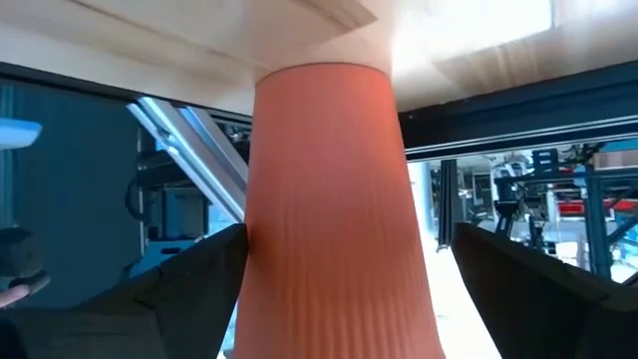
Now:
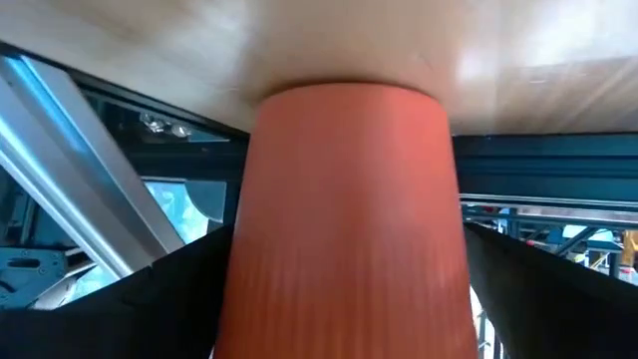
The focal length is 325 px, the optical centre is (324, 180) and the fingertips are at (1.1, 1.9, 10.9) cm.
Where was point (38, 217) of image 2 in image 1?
[166, 219]
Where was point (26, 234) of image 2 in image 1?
[161, 231]
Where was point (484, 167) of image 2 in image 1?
[470, 122]
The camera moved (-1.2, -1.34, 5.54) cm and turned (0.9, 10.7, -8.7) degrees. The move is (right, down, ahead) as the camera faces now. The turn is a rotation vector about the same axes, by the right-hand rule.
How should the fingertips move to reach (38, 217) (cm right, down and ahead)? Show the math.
Same point in image 1: (166, 219)
Lens distortion: small, but the shift is too small to rely on once the turn is undone
Depth by eye ≈ 23.2 cm
Right of the camera ≈ -20.7 cm
Down from the camera ≈ 2.7 cm
Offset = (right, down, depth) − fingertips = (-20.7, 2.7, 23.2) − (1.1, 1.9, 10.9) = (-21.8, 0.8, 12.3) cm
Would the fingertips close on that exact spot? no
